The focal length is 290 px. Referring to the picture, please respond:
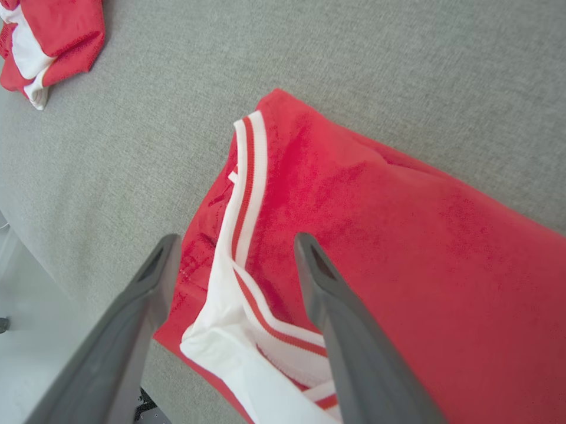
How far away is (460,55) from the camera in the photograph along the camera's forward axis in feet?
0.467

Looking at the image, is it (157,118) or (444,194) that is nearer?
(444,194)

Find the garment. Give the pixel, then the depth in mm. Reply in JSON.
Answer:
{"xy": [401, 235], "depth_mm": 123}

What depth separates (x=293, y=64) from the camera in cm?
16.8

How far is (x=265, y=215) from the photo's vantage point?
0.135 meters

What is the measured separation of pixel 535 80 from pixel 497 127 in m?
0.026

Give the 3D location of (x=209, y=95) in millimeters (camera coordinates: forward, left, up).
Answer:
(186, 49, 77)

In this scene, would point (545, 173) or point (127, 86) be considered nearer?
point (545, 173)

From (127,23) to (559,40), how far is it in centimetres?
28.3

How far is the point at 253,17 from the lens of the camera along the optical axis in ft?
0.597

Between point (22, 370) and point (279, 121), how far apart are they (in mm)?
1187

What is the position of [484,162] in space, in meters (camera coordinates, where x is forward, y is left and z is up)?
(0.134, -0.087, 0.022)

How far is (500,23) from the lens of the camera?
0.139 meters

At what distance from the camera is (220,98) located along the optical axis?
0.597ft

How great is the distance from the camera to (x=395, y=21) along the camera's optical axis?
0.153 m

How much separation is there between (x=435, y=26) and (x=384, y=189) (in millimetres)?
92

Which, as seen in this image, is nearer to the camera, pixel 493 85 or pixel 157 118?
pixel 493 85

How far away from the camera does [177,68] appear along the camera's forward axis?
0.198 metres
